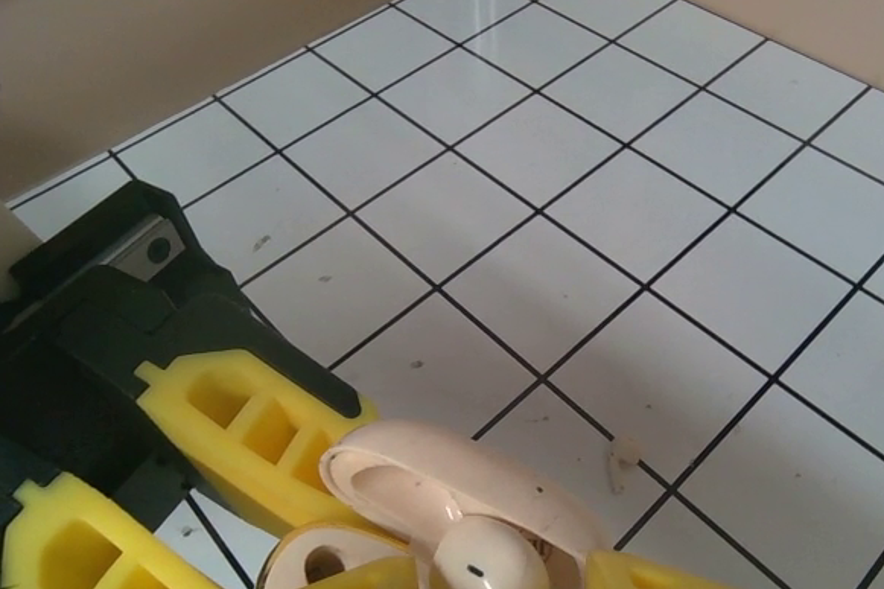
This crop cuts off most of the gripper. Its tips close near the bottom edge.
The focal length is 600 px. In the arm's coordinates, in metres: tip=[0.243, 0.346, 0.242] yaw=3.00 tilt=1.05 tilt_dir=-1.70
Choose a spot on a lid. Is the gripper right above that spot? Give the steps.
Lid: pixel (407, 475)
Where the gripper would land: (499, 585)
Offset right in the picture: about -0.014 m
Offset up in the picture: about 0.016 m
Picture right, in the arm's axes = (cos(yaw), sin(yaw)) = (cos(3.00), sin(3.00)) = (-0.990, 0.141)
Picture up, in the arm's axes = (-sin(yaw), cos(yaw)) = (-0.141, -0.990)
Move = offset right * picture right + offset up * picture up = -0.014 * (-0.990, 0.141) + 0.016 * (-0.141, -0.990) = (0.012, -0.018) m
Goal = tip + move = (0.243, 0.346) + (0.012, -0.018) = (0.255, 0.328) m
Length of the move = sqrt(0.012^2 + (-0.018)^2) = 0.022 m
Lined up (within 0.02 m)? 0.022 >= 0.02, so no
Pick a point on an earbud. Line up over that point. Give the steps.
Earbud: pixel (489, 577)
Where the gripper would land: (499, 585)
Offset right in the picture: about -0.002 m
Offset up in the picture: about -0.001 m
Picture right, in the arm's axes = (cos(yaw), sin(yaw)) = (cos(3.00), sin(3.00)) = (-0.990, 0.141)
Picture up, in the arm's axes = (-sin(yaw), cos(yaw)) = (-0.141, -0.990)
Move = offset right * picture right + offset up * picture up = -0.002 * (-0.990, 0.141) + (-0.001) * (-0.141, -0.990) = (0.002, 0.001) m
Goal = tip + move = (0.243, 0.346) + (0.002, 0.001) = (0.245, 0.347) m
Length of the move = sqrt(0.002^2 + 0.001^2) = 0.002 m
Already lined up (within 0.02 m)? 0.002 < 0.02, so yes
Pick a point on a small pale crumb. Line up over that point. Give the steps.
Small pale crumb: pixel (624, 449)
Where the gripper would land: (499, 585)
Offset right in the picture: about 0.068 m
Offset up in the picture: about 0.125 m
Picture right, in the arm's axes = (cos(yaw), sin(yaw)) = (cos(3.00), sin(3.00)) = (-0.990, 0.141)
Picture up, in the arm's axes = (-sin(yaw), cos(yaw)) = (-0.141, -0.990)
Move = offset right * picture right + offset up * picture up = 0.068 * (-0.990, 0.141) + 0.125 * (-0.141, -0.990) = (-0.085, -0.114) m
Goal = tip + move = (0.243, 0.346) + (-0.085, -0.114) = (0.158, 0.232) m
Length of the move = sqrt((-0.085)^2 + (-0.114)^2) = 0.142 m
Already lined up (within 0.02 m)? 0.142 >= 0.02, so no
